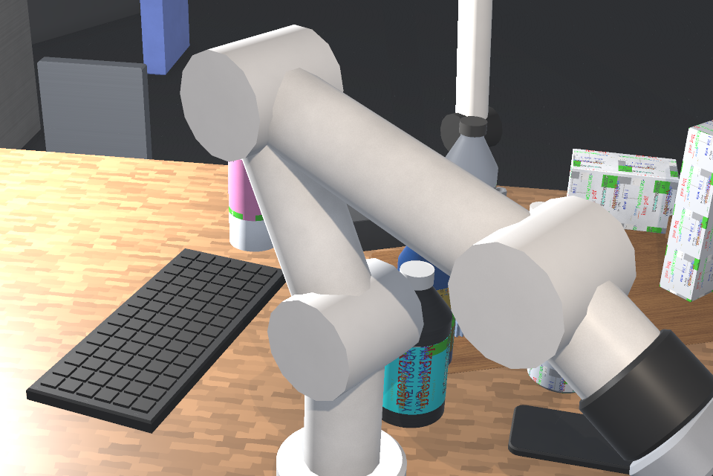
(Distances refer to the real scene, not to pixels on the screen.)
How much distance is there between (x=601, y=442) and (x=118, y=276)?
0.558 meters

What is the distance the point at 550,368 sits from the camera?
101.9 cm

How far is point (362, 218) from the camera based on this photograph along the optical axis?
126.1 centimetres

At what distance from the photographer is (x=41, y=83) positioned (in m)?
2.603

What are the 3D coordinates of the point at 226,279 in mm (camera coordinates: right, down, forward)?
(-140, 45, 1172)

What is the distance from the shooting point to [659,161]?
1.354 metres

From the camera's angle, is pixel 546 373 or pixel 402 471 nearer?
pixel 402 471

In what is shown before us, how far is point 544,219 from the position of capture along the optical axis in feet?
2.159

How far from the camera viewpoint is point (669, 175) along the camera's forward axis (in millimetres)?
1318

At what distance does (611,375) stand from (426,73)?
3333mm

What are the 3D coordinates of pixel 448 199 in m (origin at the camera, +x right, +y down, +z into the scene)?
(0.058, -0.024, 0.680)

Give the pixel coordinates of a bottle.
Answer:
[423, 362]

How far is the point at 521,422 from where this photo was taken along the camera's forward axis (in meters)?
0.977

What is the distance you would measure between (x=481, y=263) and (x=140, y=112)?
2.080 meters

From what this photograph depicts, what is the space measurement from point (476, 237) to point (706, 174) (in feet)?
1.824

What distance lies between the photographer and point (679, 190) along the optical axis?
116.6 centimetres

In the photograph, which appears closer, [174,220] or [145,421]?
[145,421]

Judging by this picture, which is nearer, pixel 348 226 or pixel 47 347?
pixel 348 226
